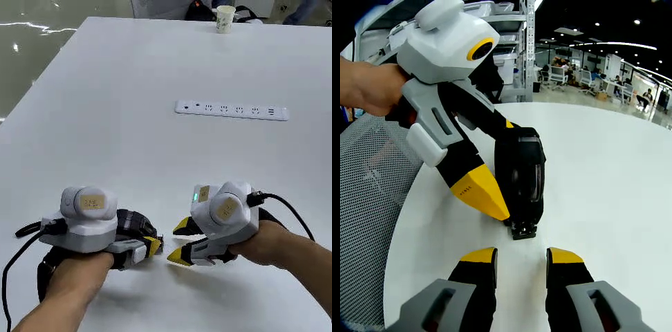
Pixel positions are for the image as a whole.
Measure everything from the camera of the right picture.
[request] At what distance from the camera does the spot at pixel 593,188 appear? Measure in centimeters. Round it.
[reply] around 18 cm
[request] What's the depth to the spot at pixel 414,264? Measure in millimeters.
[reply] around 115 mm
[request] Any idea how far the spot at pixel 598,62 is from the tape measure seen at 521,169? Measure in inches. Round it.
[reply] around 239 in
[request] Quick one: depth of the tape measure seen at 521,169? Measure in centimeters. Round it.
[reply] around 12 cm
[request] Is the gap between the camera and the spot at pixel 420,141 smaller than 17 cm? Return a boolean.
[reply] true
